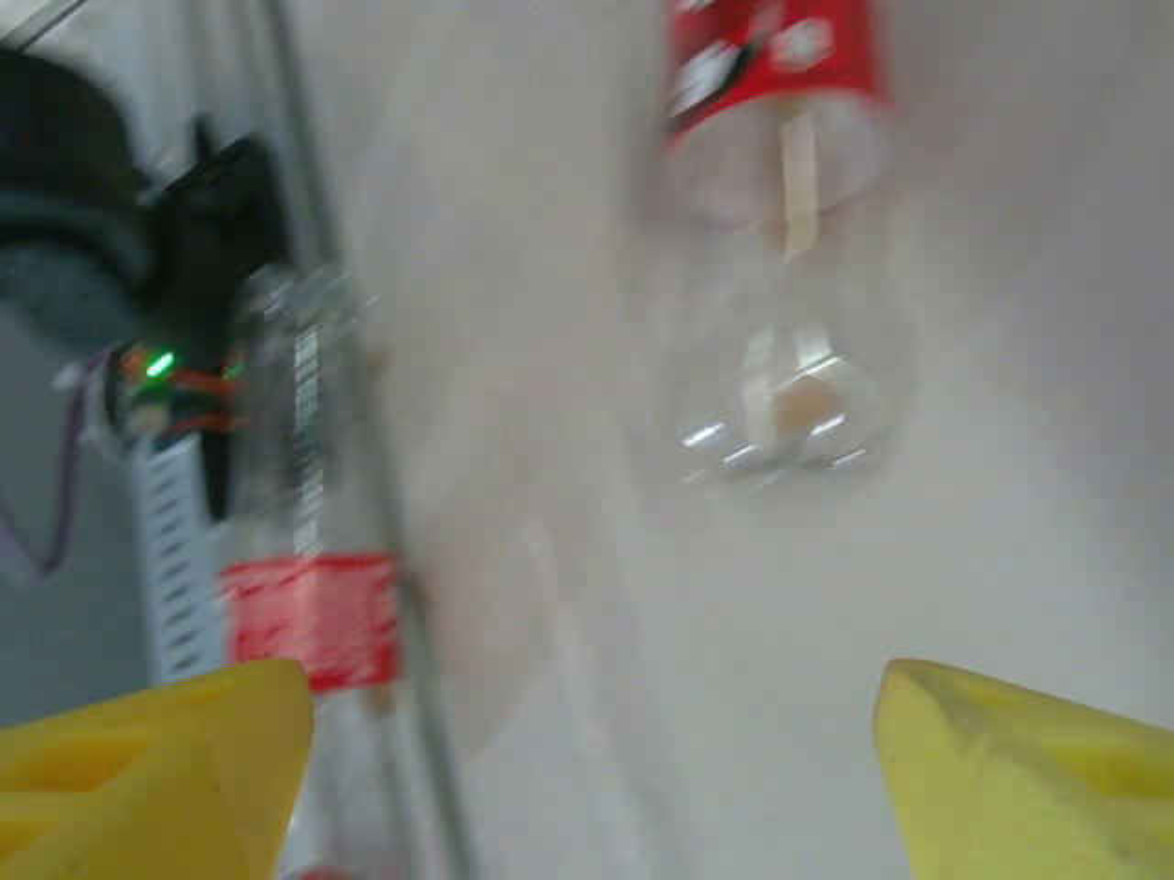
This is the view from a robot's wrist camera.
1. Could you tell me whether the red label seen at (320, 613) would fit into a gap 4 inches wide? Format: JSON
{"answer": true}
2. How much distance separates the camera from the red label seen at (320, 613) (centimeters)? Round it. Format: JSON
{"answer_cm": 25}
